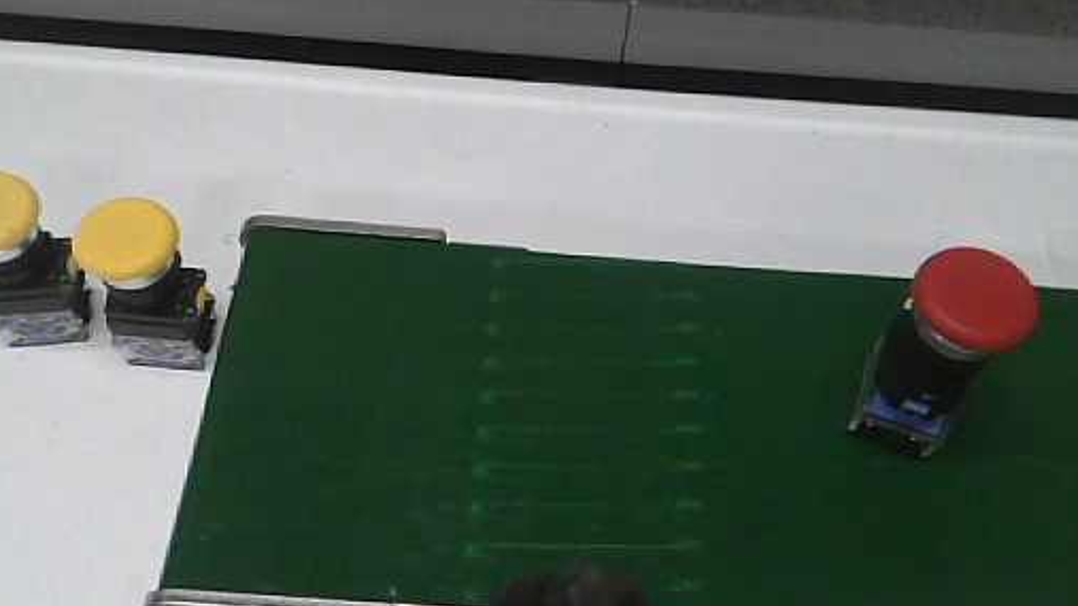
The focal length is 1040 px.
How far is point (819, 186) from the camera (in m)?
0.537
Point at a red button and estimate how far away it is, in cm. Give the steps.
Pixel: (974, 296)
Opposite edges: (922, 268), (1033, 331)
Size in pixels = sqrt((1033 - 922)**2 + (331 - 268)**2) = 128 px
True size ~ 3.9 cm
Distance = focal length * true size / size in pixels = 1040 * 3.9 / 128 = 31.7 cm
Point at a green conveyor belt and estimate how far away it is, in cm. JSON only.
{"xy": [441, 422], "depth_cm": 37.8}
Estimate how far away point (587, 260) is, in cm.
41.8
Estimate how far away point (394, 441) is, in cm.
37.3
